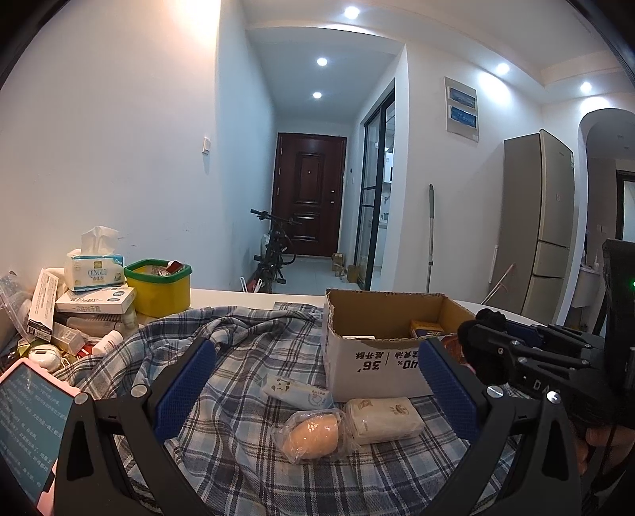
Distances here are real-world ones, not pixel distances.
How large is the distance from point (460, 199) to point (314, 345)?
1.70m

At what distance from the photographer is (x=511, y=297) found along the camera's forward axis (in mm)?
1425

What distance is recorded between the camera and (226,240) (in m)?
1.78

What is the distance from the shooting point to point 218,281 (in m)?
1.66

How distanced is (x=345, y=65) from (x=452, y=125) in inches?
50.26

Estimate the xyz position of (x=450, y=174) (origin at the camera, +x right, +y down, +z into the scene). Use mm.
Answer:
(965, -678, 1487)

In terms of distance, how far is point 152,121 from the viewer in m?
0.63

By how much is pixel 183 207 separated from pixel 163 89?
58.8cm

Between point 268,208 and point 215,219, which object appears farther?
point 268,208

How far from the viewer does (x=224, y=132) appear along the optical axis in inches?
54.90

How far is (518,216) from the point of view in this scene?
1365 mm

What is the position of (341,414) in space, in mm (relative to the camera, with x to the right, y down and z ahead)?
(23, 133, 193)

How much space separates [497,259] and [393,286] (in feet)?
3.24

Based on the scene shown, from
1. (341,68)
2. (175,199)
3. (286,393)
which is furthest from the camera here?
(341,68)

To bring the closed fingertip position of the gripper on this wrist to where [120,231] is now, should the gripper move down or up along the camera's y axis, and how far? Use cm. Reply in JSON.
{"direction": "up", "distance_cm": 15.2}

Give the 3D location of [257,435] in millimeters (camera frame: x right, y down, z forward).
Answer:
(-59, 166, 197)

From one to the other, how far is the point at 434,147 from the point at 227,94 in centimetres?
148.8

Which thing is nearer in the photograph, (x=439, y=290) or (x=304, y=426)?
(x=304, y=426)

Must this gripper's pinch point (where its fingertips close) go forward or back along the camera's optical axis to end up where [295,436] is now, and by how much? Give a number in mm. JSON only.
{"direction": "forward", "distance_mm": 38}

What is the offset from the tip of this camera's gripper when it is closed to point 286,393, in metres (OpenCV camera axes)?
(-0.031, 0.092, 0.094)

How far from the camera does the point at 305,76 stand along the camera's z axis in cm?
212.6

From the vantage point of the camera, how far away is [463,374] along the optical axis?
2.94 inches

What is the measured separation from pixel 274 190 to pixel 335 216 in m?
1.15

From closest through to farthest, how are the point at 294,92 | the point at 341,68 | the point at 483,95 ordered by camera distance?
1. the point at 483,95
2. the point at 341,68
3. the point at 294,92

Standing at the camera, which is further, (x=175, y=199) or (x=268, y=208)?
(x=268, y=208)

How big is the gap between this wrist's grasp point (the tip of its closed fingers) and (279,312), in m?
0.29

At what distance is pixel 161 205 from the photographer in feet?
2.75
